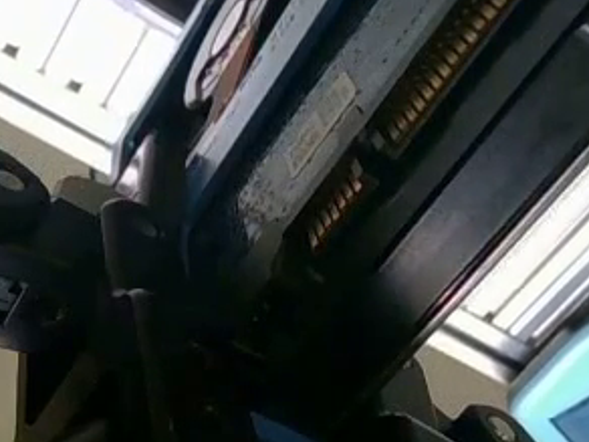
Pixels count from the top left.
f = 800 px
<question>The spot at (152, 158) is how far from the camera, in millimeters? Answer in a sentence.</question>
<answer>The spot at (152, 158) sits about 153 mm away.</answer>
<question>What distance is the spot at (166, 307) from the camera at, in millimeters? Answer in a sentence.</question>
<answer>The spot at (166, 307) sits about 99 mm away.</answer>
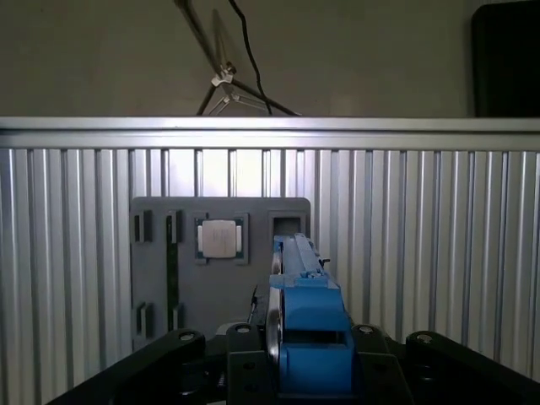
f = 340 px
<question>The spot at (70, 67) is how far from the camera, in millimeters? Answer in a sentence.</question>
<answer>The spot at (70, 67) sits about 1185 mm away.</answer>
<question>What distance is the spot at (205, 20) from the camera at, in millimeters? Answer in a sentence.</question>
<answer>The spot at (205, 20) sits about 1171 mm away.</answer>
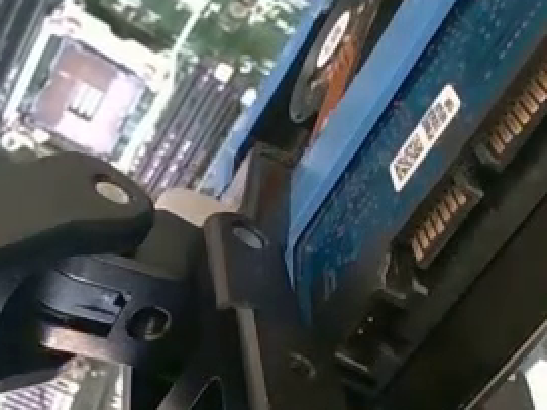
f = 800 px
<question>The spot at (69, 13) is how far from the camera, in millimeters? Answer in a sentence.</question>
<answer>The spot at (69, 13) sits about 443 mm away.</answer>
<question>What distance is the spot at (138, 15) from the camera at, in millimeters? Answer in a sentence.</question>
<answer>The spot at (138, 15) sits about 450 mm away.</answer>
